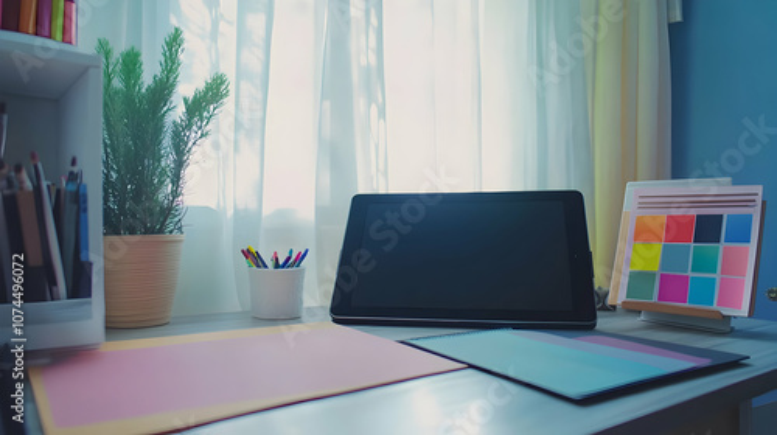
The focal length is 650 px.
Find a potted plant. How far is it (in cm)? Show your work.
Position in the image: (146, 177)
Edges: (134, 327), (174, 28)
Apparent size = sqrt((174 - 134)**2 + (327 - 28)**2) = 302 px
True size ~ 31.8 cm
Distance = focal length * true size / apparent size = 650 * 31.8 / 302 = 68.4 cm
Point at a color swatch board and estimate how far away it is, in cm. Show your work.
Position in the image: (572, 358)
Edges: (407, 342), (746, 358)
Apparent size = sqrt((746 - 407)**2 + (358 - 342)**2) = 339 px
True size ~ 29.2 cm
Distance = focal length * true size / apparent size = 650 * 29.2 / 339 = 56.0 cm
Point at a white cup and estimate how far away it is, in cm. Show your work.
Position in the image: (275, 292)
Edges: (250, 297), (303, 286)
Apparent size = sqrt((303 - 250)**2 + (297 - 286)**2) = 54 px
True size ~ 6.1 cm
Distance = focal length * true size / apparent size = 650 * 6.1 / 54 = 73.4 cm
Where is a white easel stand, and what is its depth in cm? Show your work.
Position in the image: (689, 322)
Edges: (639, 316), (732, 327)
Apparent size = sqrt((732 - 639)**2 + (327 - 316)**2) = 94 px
True size ~ 10.1 cm
Distance = focal length * true size / apparent size = 650 * 10.1 / 94 = 69.8 cm
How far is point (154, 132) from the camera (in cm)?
69.6
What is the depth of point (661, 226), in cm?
78.6
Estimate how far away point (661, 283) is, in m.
0.759
